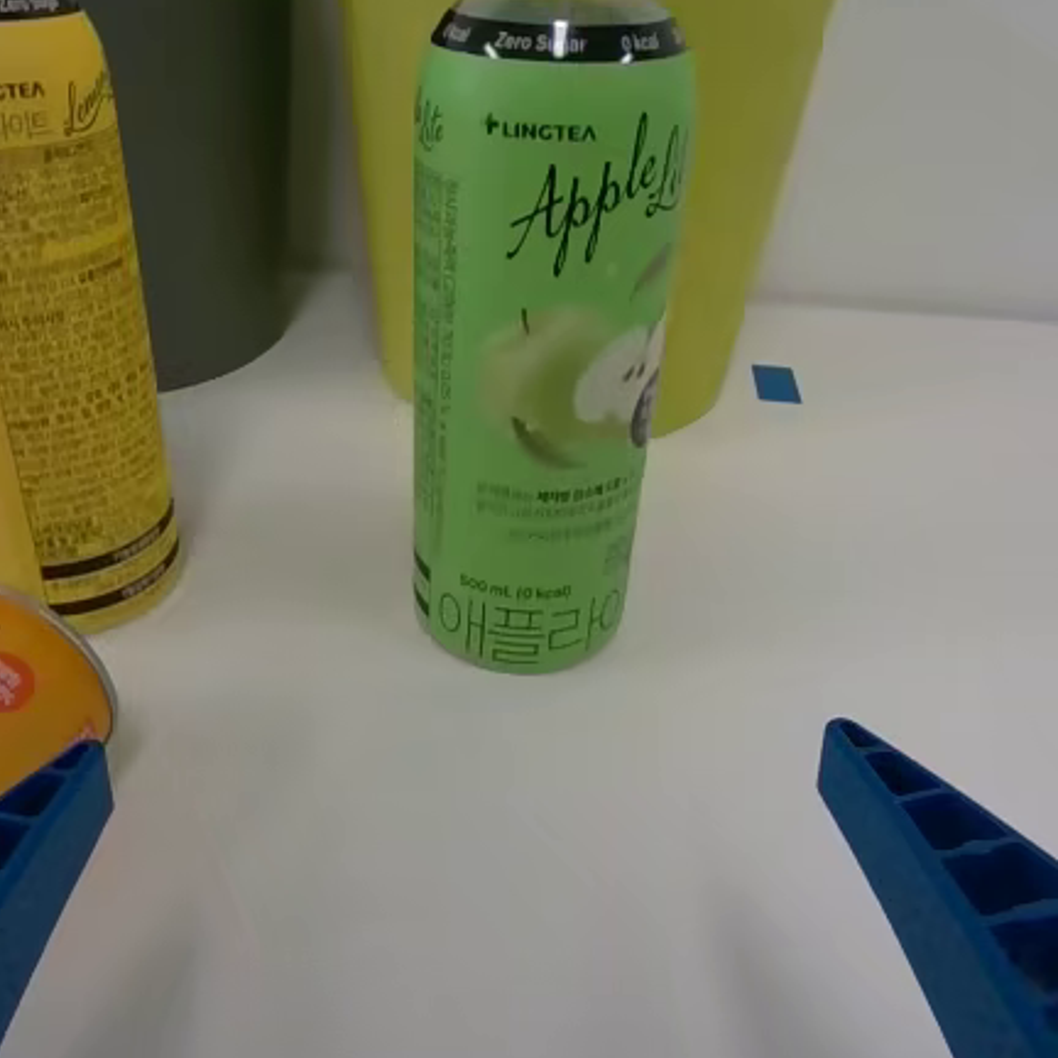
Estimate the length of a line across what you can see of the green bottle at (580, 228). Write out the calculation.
Real span ≈ 6.0 cm
Edge pixels: (415, 228), (679, 228)
Span in the image = 679 - 415 = 264 px
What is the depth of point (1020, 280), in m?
0.501
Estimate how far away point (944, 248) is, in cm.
49.6
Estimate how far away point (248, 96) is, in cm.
37.2
